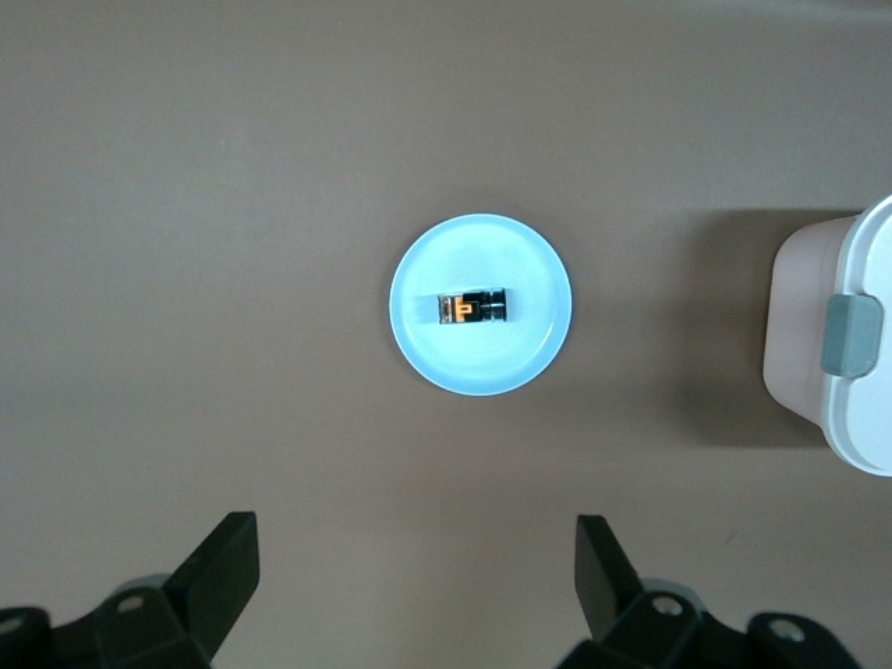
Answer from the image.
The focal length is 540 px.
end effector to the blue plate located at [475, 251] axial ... 40.7 cm.
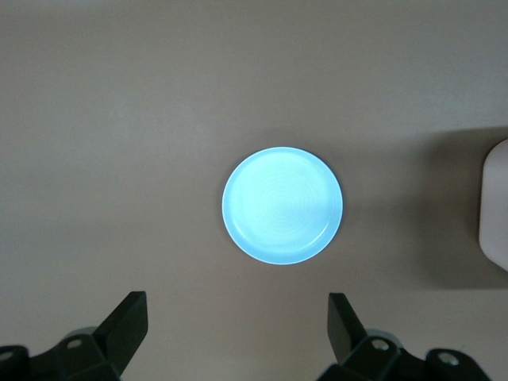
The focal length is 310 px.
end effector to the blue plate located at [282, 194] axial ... 33.0 cm.
